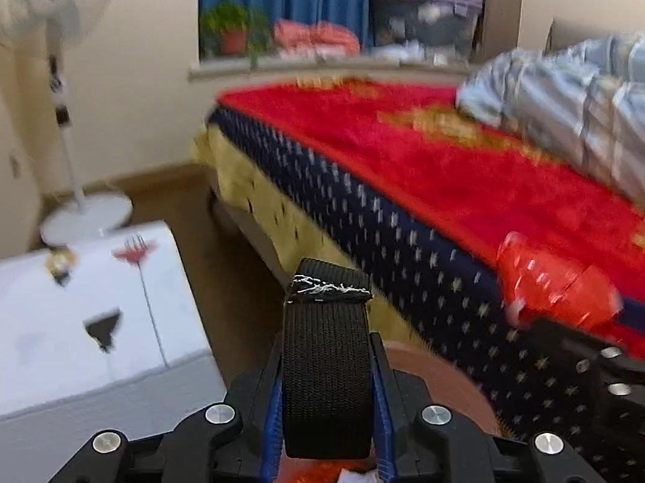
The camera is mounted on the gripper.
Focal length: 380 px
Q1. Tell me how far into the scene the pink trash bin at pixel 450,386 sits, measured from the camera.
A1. 39.5 cm.

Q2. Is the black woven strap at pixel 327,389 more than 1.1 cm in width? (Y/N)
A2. Y.

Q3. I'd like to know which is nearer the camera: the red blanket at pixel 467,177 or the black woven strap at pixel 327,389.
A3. The black woven strap.

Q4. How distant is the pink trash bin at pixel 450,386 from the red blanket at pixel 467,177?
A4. 27.9 cm.

